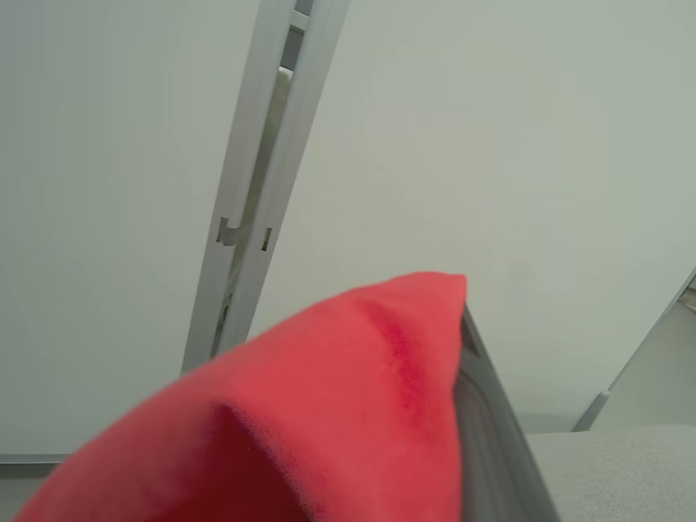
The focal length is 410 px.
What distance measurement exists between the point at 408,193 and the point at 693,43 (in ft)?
1.680

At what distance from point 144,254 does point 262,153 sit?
0.662ft

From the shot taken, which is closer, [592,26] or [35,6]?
[35,6]

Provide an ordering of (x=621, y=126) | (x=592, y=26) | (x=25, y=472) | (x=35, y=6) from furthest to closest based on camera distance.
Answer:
(x=25, y=472) → (x=621, y=126) → (x=592, y=26) → (x=35, y=6)

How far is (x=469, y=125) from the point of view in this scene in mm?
562

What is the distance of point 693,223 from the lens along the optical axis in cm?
73.7

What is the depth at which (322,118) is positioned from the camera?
1.745 ft

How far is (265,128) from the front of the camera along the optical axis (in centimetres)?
53.0

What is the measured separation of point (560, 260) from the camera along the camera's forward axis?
2.336 feet

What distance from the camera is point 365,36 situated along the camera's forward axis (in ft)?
1.605

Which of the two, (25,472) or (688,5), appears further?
(25,472)

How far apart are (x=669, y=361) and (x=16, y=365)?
8.488 ft

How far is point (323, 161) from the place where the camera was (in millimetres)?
558

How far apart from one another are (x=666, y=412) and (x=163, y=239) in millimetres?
1882

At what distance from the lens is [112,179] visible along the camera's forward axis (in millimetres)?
522

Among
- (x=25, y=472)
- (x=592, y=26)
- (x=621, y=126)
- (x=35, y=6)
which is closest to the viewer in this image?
(x=35, y=6)

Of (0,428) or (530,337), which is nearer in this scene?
(0,428)

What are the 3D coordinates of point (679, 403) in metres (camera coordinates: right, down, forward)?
(1.474, 0.632, 1.507)

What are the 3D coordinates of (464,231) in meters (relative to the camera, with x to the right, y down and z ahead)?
(0.192, -0.051, 0.647)

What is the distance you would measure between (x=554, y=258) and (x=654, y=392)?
141.3cm

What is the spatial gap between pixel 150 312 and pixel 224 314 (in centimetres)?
9.5

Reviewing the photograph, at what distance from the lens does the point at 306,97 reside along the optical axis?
1.700 feet

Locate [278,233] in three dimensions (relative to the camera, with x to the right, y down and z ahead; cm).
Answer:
(-9.4, -3.8, 59.2)
